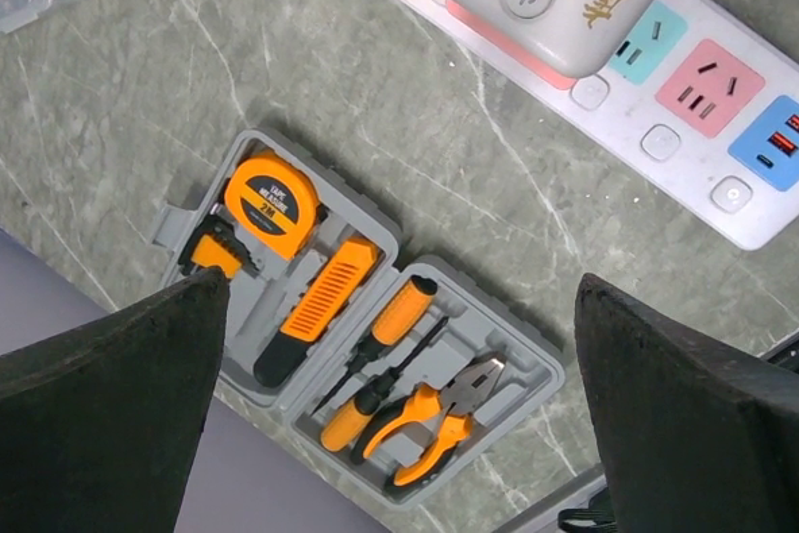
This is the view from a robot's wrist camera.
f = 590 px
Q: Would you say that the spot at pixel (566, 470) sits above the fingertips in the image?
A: no
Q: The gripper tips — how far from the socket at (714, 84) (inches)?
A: 7.5 in
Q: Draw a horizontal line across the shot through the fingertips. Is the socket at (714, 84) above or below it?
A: above
